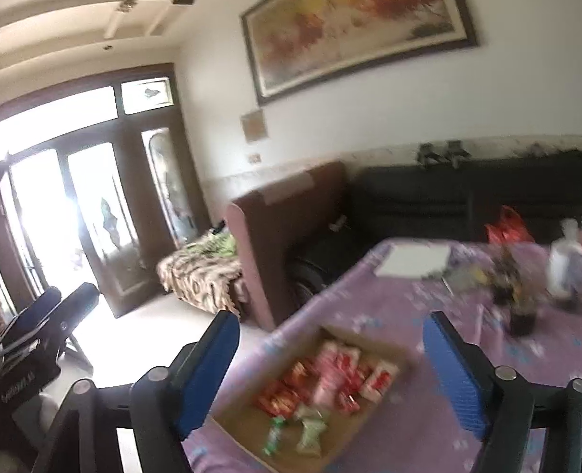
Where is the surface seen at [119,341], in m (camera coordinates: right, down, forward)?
(-1.602, 0.941, 2.245)

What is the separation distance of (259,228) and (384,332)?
3.788ft

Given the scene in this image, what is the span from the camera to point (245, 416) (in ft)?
1.460

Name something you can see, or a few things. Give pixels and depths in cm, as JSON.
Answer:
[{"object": "box", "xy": [245, 427], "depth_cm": 42.1}]

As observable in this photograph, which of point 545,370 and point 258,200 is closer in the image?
point 545,370

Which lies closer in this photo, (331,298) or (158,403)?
(158,403)

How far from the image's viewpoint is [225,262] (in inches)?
88.58

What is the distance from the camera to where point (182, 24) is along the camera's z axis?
253.6 centimetres

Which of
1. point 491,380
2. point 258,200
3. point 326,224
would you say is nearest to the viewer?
point 491,380

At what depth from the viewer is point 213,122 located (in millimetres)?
3061

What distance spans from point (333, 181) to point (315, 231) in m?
0.405

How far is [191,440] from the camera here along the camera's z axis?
15.71 inches

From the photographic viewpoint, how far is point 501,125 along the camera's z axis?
1.332 metres

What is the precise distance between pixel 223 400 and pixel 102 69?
3.559 metres

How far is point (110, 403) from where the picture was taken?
7.3 cm

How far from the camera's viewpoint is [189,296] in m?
2.429

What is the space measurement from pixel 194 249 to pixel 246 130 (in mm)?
1279

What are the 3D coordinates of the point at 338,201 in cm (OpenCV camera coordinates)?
(33.4, -24.7, 205.7)
